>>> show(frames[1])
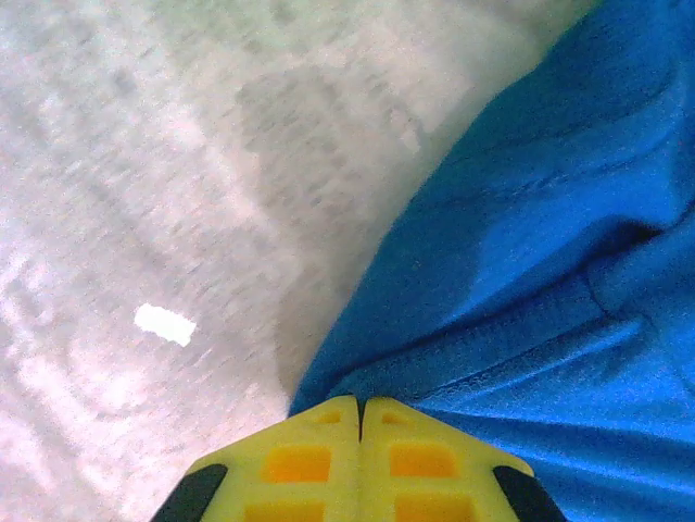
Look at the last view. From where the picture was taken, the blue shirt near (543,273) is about 8.9 centimeters away.
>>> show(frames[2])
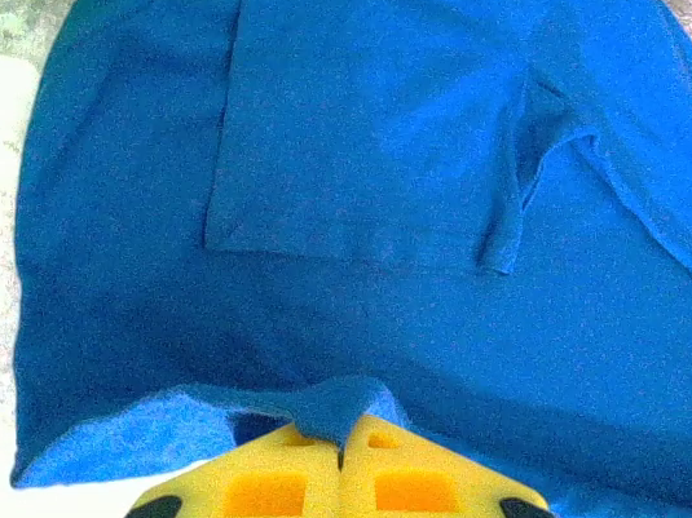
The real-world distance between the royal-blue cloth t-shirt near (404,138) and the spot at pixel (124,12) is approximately 13.4 centimeters.
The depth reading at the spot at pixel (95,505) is 22.5 centimeters.
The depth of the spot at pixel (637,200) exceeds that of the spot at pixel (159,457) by 11.7 centimeters.
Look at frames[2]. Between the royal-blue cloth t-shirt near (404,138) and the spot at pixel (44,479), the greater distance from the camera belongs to the royal-blue cloth t-shirt near (404,138).
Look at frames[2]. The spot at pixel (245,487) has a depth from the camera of 7.1 centimeters.
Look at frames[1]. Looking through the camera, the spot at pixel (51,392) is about 9.7 centimeters away.
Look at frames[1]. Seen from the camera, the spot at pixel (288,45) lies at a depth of 8.0 centimeters.
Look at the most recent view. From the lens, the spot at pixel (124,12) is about 19.3 centimeters away.
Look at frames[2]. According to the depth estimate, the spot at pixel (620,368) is 34.1 centimeters from the camera.
